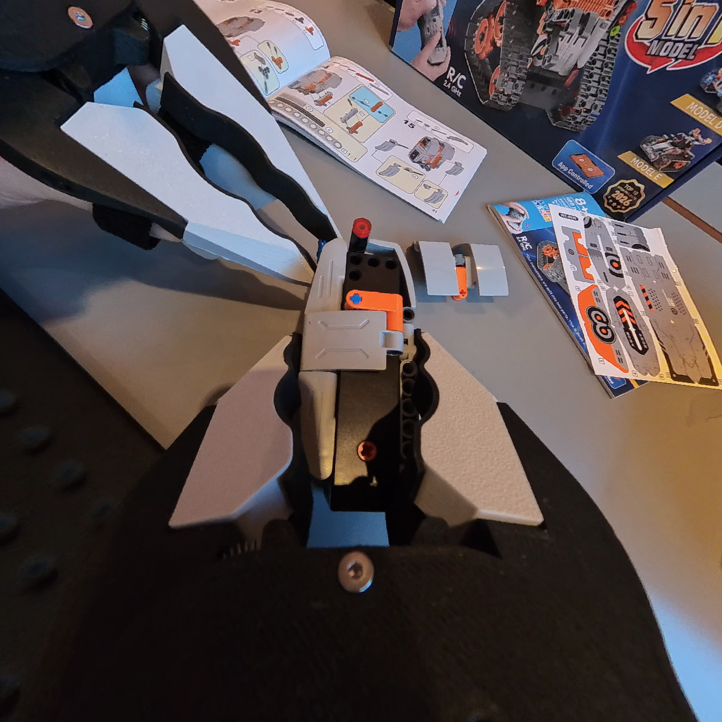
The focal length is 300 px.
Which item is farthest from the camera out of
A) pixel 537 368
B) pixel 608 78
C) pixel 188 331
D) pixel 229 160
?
pixel 608 78

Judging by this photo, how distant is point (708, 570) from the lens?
183 mm

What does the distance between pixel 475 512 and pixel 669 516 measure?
0.224 metres

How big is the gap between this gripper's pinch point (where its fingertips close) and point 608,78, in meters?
0.309

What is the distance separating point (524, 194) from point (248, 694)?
0.365m

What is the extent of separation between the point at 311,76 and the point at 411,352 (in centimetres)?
30.7

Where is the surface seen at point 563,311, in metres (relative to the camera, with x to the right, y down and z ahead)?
(0.159, -0.039, 0.238)

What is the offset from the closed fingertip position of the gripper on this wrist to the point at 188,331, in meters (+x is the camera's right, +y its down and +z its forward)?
(-0.097, -0.004, 0.020)

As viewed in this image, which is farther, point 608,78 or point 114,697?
point 608,78

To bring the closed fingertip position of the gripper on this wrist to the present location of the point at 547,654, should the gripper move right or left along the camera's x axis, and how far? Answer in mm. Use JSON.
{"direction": "right", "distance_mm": 27}

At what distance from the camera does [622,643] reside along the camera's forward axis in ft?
0.149

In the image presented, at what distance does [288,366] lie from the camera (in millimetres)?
108

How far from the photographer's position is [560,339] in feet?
0.756

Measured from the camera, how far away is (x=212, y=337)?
0.174 m

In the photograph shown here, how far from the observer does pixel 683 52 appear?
0.214 metres

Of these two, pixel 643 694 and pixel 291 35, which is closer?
pixel 643 694

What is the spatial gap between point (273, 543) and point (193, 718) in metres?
0.022

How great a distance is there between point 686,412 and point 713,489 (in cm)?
5.3

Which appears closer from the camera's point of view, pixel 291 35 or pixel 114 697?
pixel 114 697

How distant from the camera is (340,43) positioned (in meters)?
0.325

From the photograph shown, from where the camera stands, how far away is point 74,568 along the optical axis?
11.0 cm

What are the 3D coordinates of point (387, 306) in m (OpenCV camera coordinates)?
(0.011, -0.022, 0.120)

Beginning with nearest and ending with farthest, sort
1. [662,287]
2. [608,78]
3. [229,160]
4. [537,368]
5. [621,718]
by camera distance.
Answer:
1. [621,718]
2. [229,160]
3. [537,368]
4. [608,78]
5. [662,287]

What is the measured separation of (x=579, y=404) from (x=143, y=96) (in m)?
0.296

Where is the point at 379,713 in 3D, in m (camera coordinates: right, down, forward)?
(0.002, 0.043, 0.037)

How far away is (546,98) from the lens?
278 millimetres

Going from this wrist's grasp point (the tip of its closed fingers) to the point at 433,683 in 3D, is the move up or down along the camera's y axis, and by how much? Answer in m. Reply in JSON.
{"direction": "down", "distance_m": 0.055}
